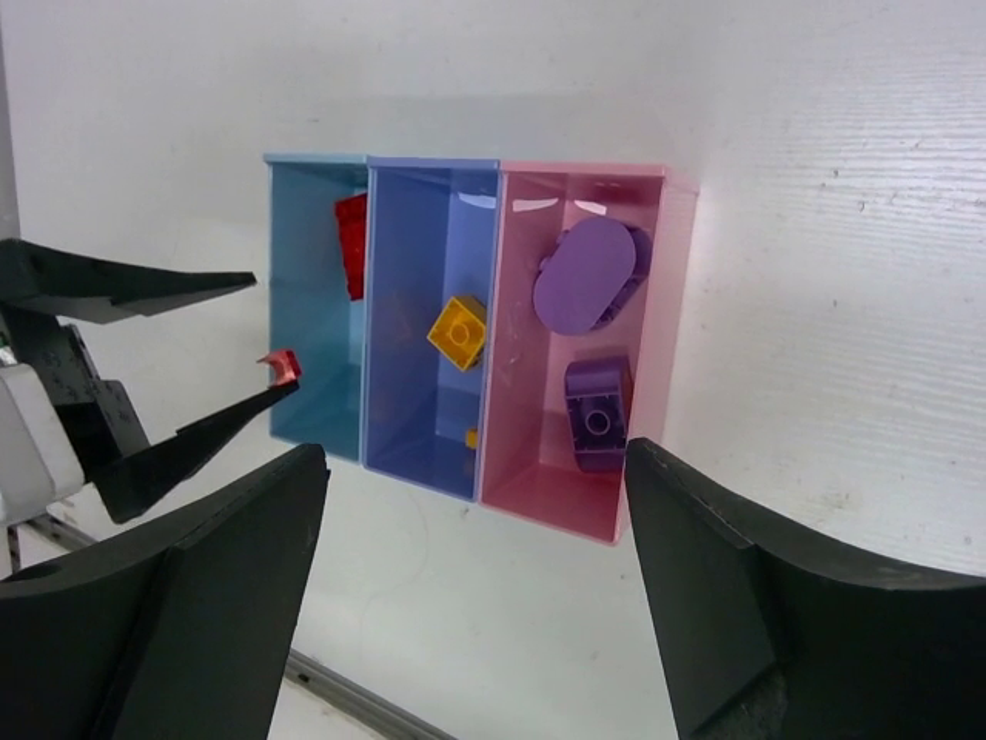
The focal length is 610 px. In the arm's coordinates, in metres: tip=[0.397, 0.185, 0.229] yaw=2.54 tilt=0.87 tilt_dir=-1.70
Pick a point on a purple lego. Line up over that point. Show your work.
Purple lego: at (596, 384)
Spot straight below the gripper: (645, 376)
Error right in the image ≈ -0.030 m
Error up in the image ≈ -0.007 m
Image right, in the arm's axes = (cos(yaw), sin(yaw)) = (cos(2.54), sin(2.54)) = (-0.824, 0.566)
Image up, in the arm's axes = (-sin(yaw), cos(yaw)) = (-0.566, -0.824)
Move = error right × image right + error up × image up = -0.030 × (-0.824, 0.566) + (-0.007) × (-0.566, -0.824) = (0.029, -0.011) m
Target = tip + move = (0.397, 0.185) + (0.029, -0.011) = (0.426, 0.174) m
Distance to move = √(0.029² + (-0.011)²) = 0.031 m
Already lined up (within 0.02 m)? 0.031 ≥ 0.02, so no
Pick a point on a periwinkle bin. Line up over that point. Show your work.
Periwinkle bin: at (433, 207)
Spot straight below the gripper: (645, 376)
Error right in the image ≈ -0.129 m
Error up in the image ≈ 0.091 m
Image right, in the arm's axes = (cos(yaw), sin(yaw)) = (cos(2.54), sin(2.54)) = (-0.824, 0.566)
Image up, in the arm's axes = (-sin(yaw), cos(yaw)) = (-0.566, -0.824)
Move = error right × image right + error up × image up = -0.129 × (-0.824, 0.566) + 0.091 × (-0.566, -0.824) = (0.055, -0.148) m
Target = tip + move = (0.397, 0.185) + (0.055, -0.148) = (0.452, 0.037) m
Distance to move = √(0.055² + (-0.148)²) = 0.158 m
Already lined up (within 0.02 m)? 0.158 ≥ 0.02, so no
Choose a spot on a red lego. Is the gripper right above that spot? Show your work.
Red lego: at (350, 211)
Spot straight below the gripper: (645, 376)
Error right in the image ≈ -0.188 m
Error up in the image ≈ 0.093 m
Image right, in the arm's axes = (cos(yaw), sin(yaw)) = (cos(2.54), sin(2.54)) = (-0.824, 0.566)
Image up, in the arm's axes = (-sin(yaw), cos(yaw)) = (-0.566, -0.824)
Move = error right × image right + error up × image up = -0.188 × (-0.824, 0.566) + 0.093 × (-0.566, -0.824) = (0.102, -0.183) m
Target = tip + move = (0.397, 0.185) + (0.102, -0.183) = (0.499, 0.002) m
Distance to move = √(0.102² + (-0.183)²) = 0.210 m
Lined up (within 0.02 m)? 0.210 ≥ 0.02, so no
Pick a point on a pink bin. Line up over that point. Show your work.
Pink bin: at (532, 478)
Spot straight below the gripper: (645, 376)
Error right in the image ≈ -0.068 m
Error up in the image ≈ -0.062 m
Image right, in the arm's axes = (cos(yaw), sin(yaw)) = (cos(2.54), sin(2.54)) = (-0.824, 0.566)
Image up, in the arm's axes = (-sin(yaw), cos(yaw)) = (-0.566, -0.824)
Move = error right × image right + error up × image up = -0.068 × (-0.824, 0.566) + (-0.062) × (-0.566, -0.824) = (0.091, 0.013) m
Target = tip + move = (0.397, 0.185) + (0.091, 0.013) = (0.488, 0.198) m
Distance to move = √(0.091² + 0.013²) = 0.092 m
Already lined up (within 0.02 m)? 0.092 ≥ 0.02, so no
